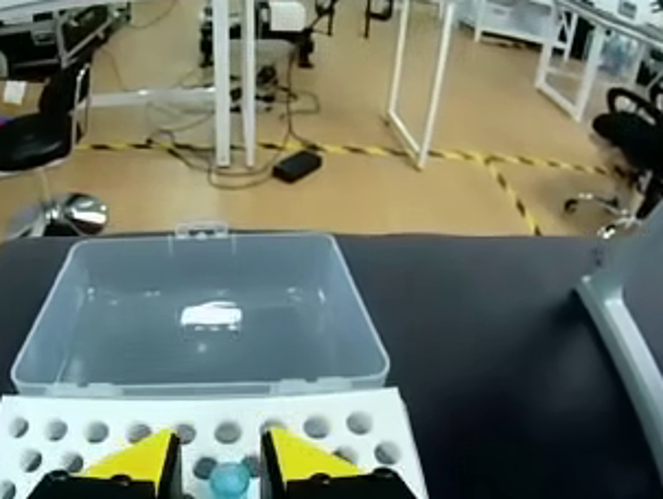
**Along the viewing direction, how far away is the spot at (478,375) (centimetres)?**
23cm

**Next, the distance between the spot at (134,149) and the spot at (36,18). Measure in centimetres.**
130cm

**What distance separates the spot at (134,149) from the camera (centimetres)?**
181cm

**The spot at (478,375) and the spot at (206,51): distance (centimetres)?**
281cm

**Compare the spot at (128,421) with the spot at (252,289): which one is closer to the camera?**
The spot at (128,421)

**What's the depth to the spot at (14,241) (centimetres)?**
26cm

